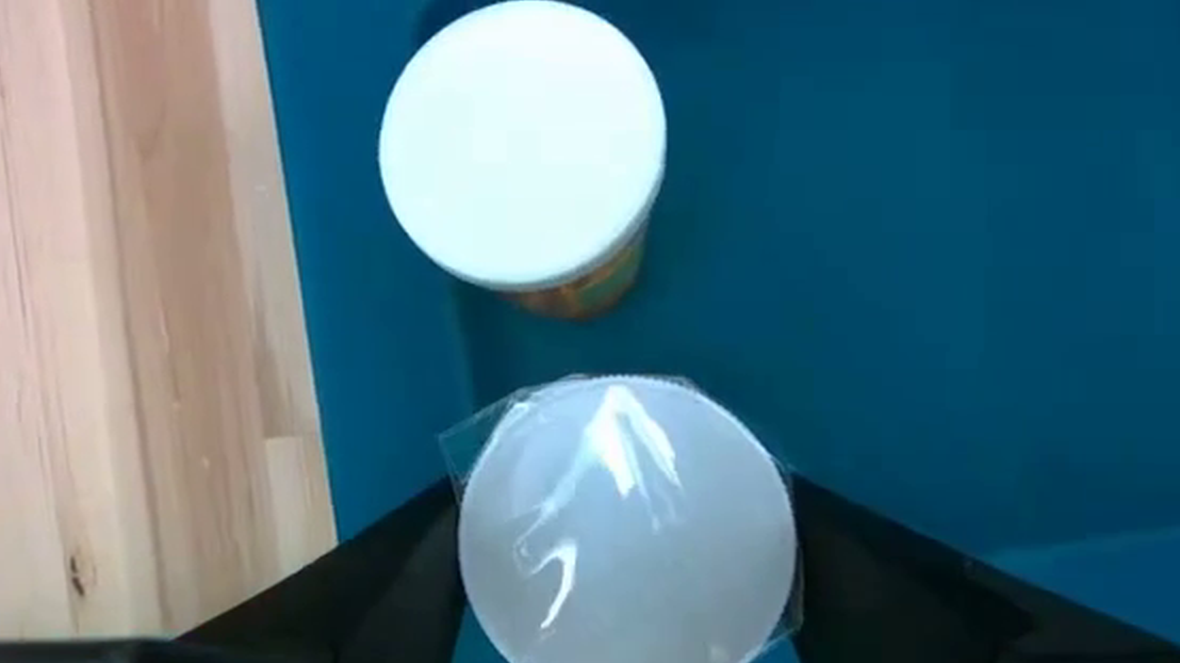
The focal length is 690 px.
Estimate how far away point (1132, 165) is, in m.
0.160
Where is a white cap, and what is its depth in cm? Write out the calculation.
Position in the image: (525, 111)
Edge pixels: (385, 180), (661, 110)
Size in the image = √((661 − 385)² + (180 − 110)²) = 285 px
Actual size ≈ 4.4 cm
Depth = focal length × actual size ÷ size in the image = 690 × 4.4 ÷ 285 = 10.7 cm
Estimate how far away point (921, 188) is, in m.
0.165
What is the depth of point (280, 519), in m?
0.179
